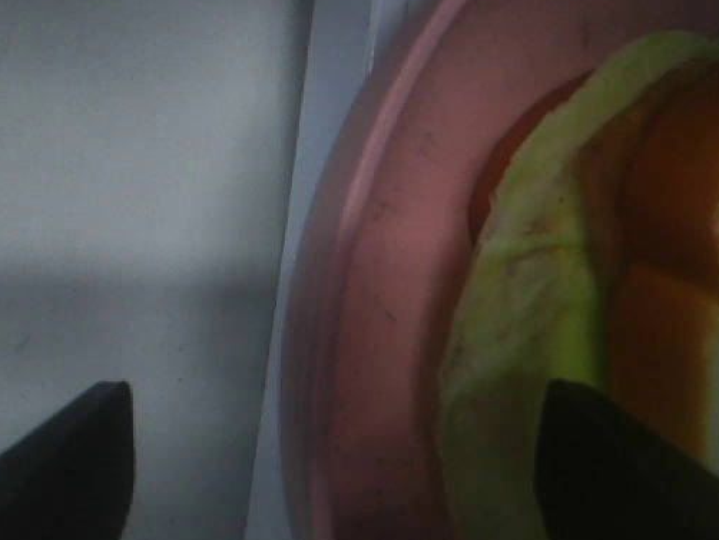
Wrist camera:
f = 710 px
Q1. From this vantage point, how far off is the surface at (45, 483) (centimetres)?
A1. 8.5 cm from the camera.

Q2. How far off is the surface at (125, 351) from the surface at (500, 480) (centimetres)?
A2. Roughly 9.8 cm in a straight line.

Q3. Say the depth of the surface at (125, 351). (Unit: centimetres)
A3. Estimated at 18.2 cm.

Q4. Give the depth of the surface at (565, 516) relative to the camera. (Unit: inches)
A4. Roughly 4.4 in.

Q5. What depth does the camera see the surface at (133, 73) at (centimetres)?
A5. 17.3 cm, roughly.

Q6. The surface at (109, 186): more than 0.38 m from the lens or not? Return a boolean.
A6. false

